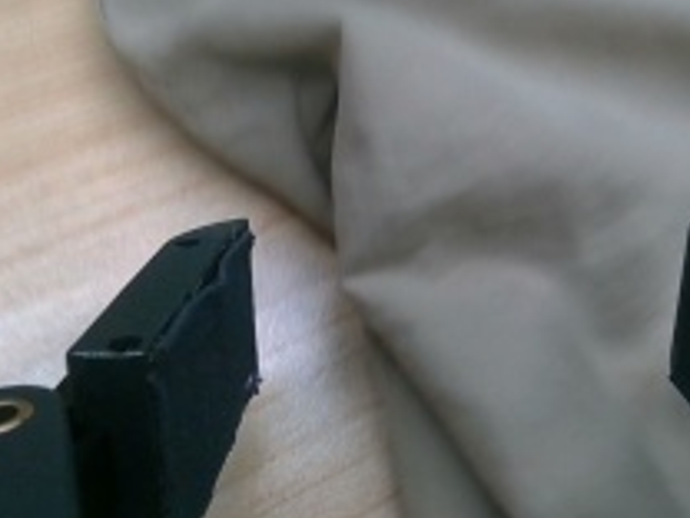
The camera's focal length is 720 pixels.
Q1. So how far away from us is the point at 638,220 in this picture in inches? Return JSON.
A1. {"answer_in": 4.6}

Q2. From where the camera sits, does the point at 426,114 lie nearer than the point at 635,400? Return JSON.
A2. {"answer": false}

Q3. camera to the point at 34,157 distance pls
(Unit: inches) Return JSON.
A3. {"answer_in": 5.4}

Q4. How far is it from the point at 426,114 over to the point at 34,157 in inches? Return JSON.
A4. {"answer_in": 2.9}

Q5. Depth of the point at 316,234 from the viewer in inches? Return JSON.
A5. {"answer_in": 4.7}

